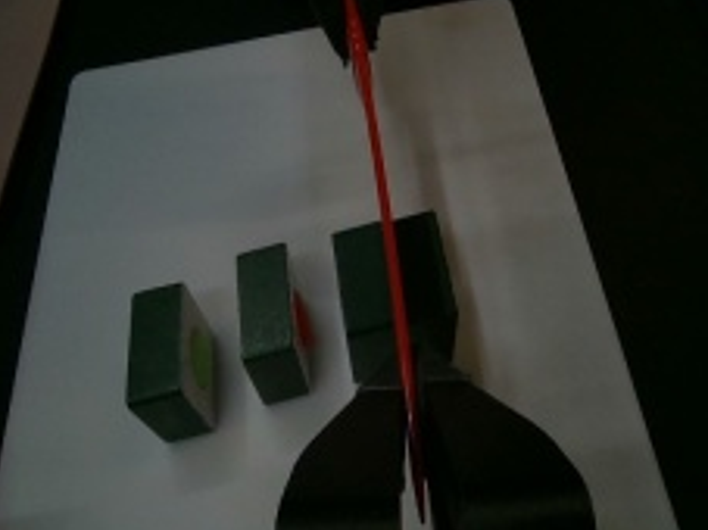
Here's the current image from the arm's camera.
(1) Which side of the image is free of the large block near x=173, y=347, left or right?
Solution: Right
(2) Would lifting the large block near x=173, y=347 straight up in the picture leave it on the right side of the image?
Solution: No
